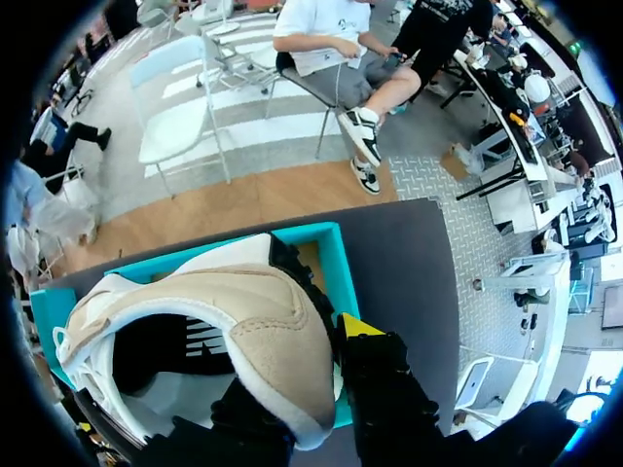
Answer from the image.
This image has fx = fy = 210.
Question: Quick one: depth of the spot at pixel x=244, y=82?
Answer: About 1.214 m from the camera.

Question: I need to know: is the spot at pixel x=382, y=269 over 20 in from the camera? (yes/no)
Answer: no

